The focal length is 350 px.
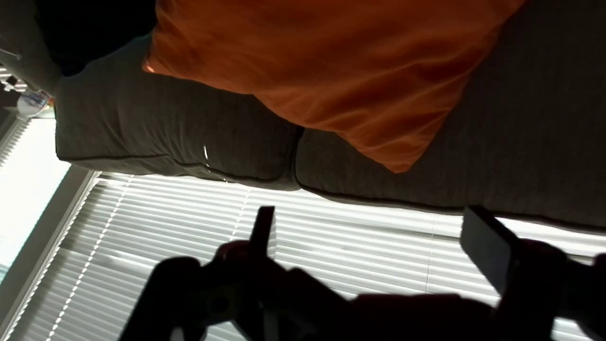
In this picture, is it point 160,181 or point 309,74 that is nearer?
point 309,74

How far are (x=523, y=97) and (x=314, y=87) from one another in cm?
25.9

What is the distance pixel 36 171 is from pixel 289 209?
50.11 inches

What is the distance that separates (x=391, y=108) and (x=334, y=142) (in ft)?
0.543

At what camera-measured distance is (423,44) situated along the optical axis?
34.1cm

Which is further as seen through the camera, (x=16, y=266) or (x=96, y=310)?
(x=16, y=266)

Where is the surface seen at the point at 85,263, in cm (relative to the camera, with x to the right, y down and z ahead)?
(-73.4, 30.4, 116.4)

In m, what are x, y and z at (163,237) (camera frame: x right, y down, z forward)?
(-0.446, 0.205, 1.092)

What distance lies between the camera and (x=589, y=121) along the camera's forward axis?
399mm

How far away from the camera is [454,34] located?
1.118ft

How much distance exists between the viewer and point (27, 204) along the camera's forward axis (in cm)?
144.6

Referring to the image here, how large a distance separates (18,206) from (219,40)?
1597 millimetres

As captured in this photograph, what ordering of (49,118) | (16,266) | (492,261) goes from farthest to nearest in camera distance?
(49,118) > (16,266) > (492,261)

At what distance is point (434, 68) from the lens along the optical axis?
0.373 m

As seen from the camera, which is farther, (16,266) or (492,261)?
(16,266)

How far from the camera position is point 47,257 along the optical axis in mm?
1229

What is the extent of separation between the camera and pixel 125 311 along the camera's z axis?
1.031m

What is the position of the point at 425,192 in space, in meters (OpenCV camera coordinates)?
(0.175, 0.029, 0.505)

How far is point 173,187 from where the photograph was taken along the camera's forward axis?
1.163 metres

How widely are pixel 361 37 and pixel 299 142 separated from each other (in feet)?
0.961

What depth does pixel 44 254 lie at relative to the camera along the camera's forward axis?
1.222 meters

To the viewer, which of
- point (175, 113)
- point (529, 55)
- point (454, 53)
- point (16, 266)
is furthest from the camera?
point (16, 266)

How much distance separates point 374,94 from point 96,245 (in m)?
1.165
